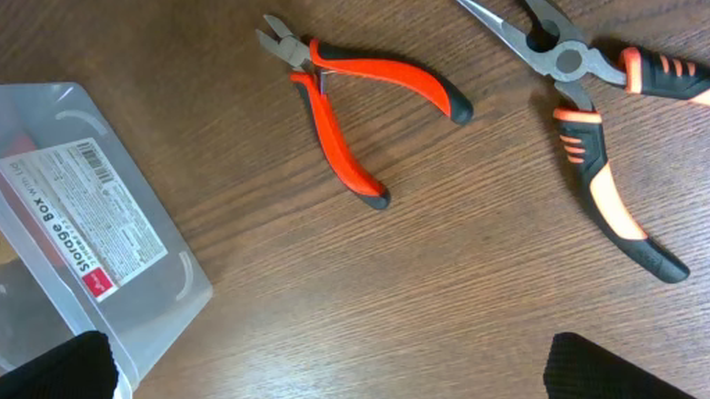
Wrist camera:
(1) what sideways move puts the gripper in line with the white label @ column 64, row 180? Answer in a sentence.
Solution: It comes to 140mm to the left.
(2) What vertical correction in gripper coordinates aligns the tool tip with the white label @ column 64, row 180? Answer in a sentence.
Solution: You'd move 22mm down.
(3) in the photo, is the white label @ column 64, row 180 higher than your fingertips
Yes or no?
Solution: Yes.
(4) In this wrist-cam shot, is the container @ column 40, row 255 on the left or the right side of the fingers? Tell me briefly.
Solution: left
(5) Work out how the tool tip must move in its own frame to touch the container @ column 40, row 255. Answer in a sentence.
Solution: You'd move 133mm to the left, 41mm down and 102mm forward.
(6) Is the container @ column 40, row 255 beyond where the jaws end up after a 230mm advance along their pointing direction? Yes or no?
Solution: No.
